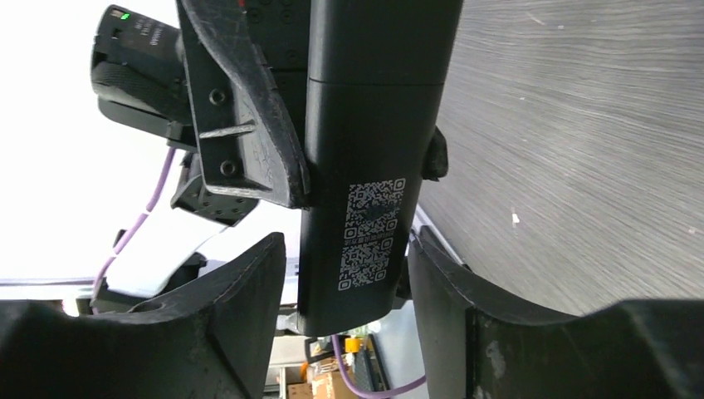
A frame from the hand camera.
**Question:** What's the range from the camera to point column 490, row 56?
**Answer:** 17 in from the camera.

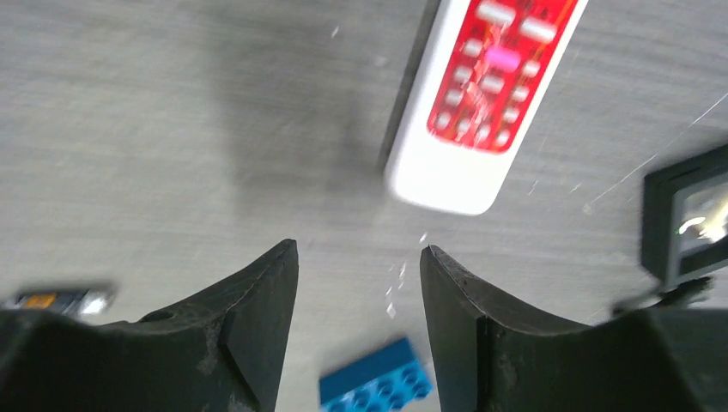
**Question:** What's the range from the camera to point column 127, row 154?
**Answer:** 6 in from the camera.

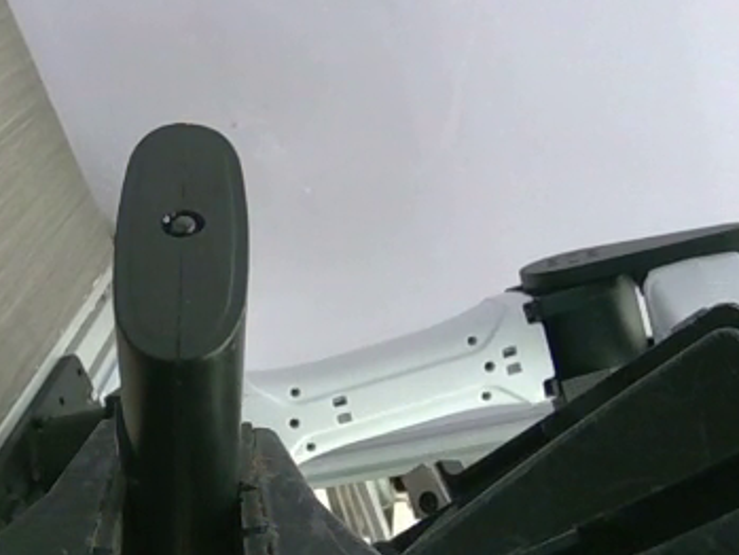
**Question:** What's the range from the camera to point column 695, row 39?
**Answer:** 30 in from the camera.

